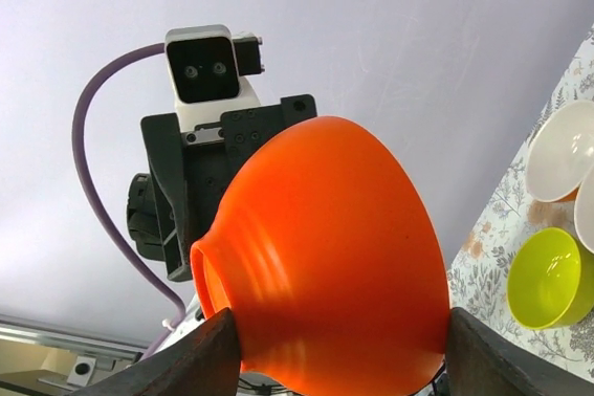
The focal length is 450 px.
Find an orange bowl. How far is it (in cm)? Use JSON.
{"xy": [315, 256], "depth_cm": 12.7}
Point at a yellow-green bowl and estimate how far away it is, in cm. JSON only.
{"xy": [553, 285], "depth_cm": 52.2}
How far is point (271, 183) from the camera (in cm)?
13.7
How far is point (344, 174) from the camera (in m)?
0.133
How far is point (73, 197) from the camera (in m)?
0.711
